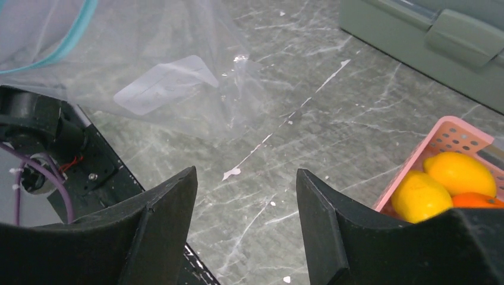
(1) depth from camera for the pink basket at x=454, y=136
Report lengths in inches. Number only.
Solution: 13.9
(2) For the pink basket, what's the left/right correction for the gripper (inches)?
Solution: 11.0 to the right
